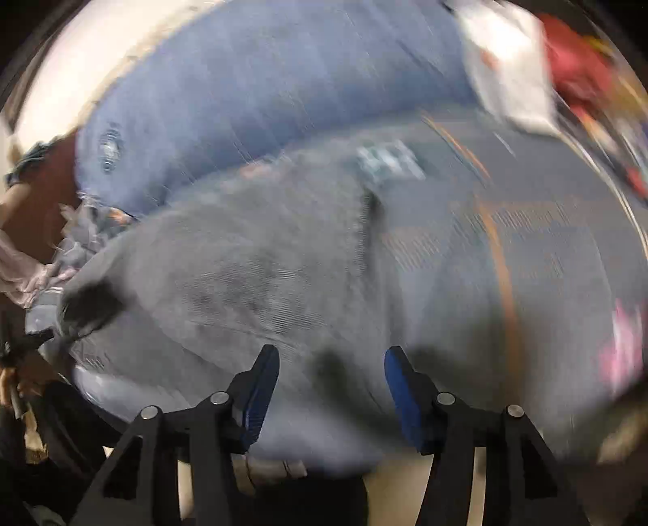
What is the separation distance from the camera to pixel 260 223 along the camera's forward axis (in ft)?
0.724

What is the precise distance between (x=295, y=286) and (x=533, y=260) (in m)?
0.184

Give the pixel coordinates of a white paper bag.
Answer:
(506,69)

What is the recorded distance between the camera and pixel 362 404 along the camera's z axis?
0.411ft

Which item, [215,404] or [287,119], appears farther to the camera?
[287,119]

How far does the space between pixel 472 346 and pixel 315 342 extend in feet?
0.321

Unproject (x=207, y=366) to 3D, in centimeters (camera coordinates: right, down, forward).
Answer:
(-9.1, 6.2, 16.3)

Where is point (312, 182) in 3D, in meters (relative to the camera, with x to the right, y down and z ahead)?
(-0.017, -0.099, 0.232)

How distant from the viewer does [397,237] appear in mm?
176

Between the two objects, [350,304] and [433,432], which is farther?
[350,304]

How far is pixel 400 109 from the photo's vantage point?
1.377ft

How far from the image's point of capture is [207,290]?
19.4 centimetres

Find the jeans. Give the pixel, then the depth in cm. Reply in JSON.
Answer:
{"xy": [243, 267], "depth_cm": 19.4}

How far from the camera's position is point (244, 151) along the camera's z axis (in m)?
0.515

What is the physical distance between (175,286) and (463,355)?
0.247 meters

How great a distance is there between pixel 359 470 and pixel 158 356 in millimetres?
189

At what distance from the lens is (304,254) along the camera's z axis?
7.31 inches

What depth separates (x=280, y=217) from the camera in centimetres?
21.8

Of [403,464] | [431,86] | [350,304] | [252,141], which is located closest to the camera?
[403,464]
